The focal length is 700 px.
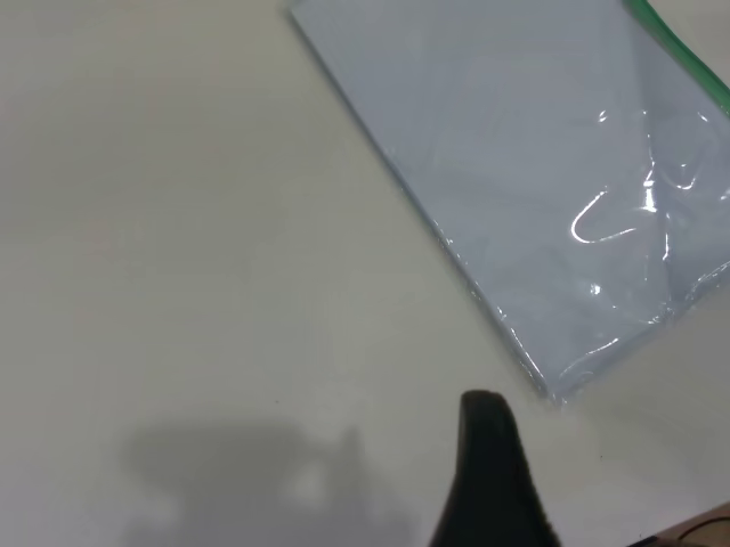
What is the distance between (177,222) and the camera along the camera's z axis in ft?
1.43

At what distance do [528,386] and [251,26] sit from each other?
30.2cm

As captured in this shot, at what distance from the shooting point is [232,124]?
45.6 cm

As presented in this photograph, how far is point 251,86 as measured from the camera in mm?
465

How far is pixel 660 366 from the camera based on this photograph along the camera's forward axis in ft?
1.52

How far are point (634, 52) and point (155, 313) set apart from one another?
0.38 m

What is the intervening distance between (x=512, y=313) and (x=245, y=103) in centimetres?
22.3

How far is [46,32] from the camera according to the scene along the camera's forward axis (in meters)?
0.45

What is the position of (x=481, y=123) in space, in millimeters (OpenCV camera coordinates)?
(75, -109, 482)

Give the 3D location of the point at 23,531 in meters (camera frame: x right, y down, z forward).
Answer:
(-0.192, 0.138, 0.387)

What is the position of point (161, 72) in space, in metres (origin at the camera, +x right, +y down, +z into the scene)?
(-0.137, -0.136, 0.457)

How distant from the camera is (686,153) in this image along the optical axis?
496 millimetres

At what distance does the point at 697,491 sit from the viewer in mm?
449

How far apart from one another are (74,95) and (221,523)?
11.00 inches

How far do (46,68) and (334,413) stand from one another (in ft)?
0.93

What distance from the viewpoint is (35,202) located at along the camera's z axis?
427 mm

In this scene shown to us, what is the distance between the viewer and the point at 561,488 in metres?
0.44

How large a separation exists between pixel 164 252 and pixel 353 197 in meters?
0.12
